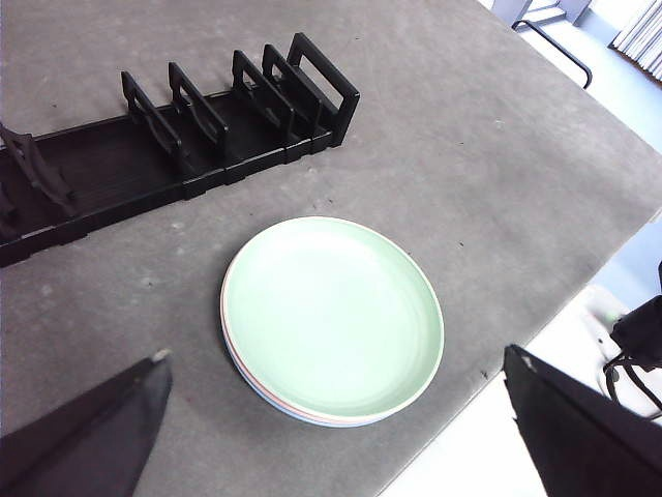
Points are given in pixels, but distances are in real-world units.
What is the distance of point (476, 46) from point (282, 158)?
0.515 m

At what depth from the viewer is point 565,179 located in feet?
2.321

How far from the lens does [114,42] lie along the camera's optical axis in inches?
23.01

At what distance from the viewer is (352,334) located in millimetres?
442

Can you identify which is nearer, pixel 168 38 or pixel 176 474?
pixel 176 474

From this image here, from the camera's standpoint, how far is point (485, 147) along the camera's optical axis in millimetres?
692

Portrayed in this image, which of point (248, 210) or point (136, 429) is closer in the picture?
point (136, 429)

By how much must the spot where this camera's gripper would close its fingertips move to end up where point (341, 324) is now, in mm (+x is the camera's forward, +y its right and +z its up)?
(321, 2, -42)

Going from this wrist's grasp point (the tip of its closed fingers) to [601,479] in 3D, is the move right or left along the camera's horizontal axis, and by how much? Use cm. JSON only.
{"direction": "right", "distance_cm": 4.5}

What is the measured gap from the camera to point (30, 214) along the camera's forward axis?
41.6 centimetres

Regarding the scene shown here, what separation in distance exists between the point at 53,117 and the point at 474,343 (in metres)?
0.499

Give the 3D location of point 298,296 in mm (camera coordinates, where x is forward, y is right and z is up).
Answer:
(448, -39, -46)

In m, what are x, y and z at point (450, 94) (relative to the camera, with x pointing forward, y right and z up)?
(0.745, 0.176, 0.244)

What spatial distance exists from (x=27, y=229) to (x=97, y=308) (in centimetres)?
9.1

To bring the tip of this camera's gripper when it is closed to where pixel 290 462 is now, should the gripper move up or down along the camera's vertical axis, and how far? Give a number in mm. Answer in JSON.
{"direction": "down", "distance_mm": 139}

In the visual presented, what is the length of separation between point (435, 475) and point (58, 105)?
0.527 metres

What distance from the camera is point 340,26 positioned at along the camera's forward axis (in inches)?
30.01

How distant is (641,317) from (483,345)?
0.584ft

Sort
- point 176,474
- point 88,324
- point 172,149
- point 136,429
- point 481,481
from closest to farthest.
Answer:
point 136,429, point 176,474, point 88,324, point 481,481, point 172,149

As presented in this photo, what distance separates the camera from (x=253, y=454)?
14.53 inches

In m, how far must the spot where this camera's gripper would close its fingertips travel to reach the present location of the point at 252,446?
0.287

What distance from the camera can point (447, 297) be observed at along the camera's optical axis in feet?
1.690

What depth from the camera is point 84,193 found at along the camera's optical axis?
1.470 ft

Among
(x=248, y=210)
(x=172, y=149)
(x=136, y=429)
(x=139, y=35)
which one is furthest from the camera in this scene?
(x=139, y=35)

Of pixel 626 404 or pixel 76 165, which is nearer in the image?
pixel 76 165

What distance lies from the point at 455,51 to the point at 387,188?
0.394 meters

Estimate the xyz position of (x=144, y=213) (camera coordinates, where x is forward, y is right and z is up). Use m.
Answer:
(0.461, -0.190, 0.034)
